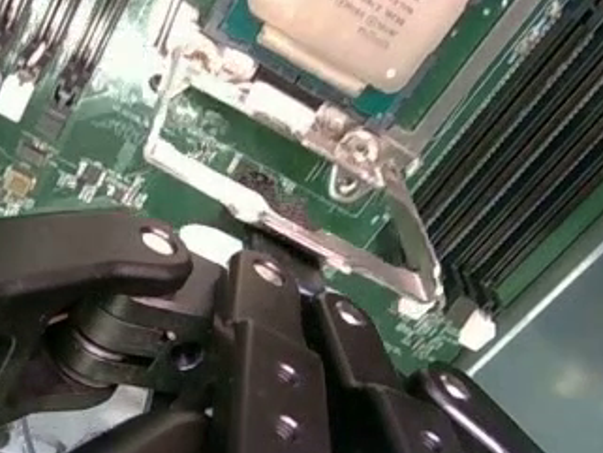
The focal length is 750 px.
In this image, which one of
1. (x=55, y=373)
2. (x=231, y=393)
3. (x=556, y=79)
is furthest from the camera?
(x=556, y=79)

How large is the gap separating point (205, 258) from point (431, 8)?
79 millimetres

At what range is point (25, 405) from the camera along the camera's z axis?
0.109 m

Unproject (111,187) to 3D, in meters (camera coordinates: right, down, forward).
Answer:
(-0.051, -0.011, 0.198)

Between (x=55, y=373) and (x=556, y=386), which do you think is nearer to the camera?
(x=55, y=373)

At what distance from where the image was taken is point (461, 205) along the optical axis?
0.204 m

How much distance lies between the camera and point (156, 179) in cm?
19.7

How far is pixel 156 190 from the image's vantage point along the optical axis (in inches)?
7.83

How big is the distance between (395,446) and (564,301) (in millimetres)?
128

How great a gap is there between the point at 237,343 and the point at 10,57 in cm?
10.7

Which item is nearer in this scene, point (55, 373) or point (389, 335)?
point (55, 373)

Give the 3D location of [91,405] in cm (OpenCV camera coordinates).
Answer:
(-3.3, 2.8, 11.4)

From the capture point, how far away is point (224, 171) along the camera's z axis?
0.197m

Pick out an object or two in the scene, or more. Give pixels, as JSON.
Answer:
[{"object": "cover", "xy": [340, 249]}]

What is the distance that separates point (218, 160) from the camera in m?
0.196

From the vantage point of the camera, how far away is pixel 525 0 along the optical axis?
17.8cm

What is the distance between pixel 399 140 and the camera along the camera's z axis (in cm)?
19.2

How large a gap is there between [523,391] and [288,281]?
0.102 meters
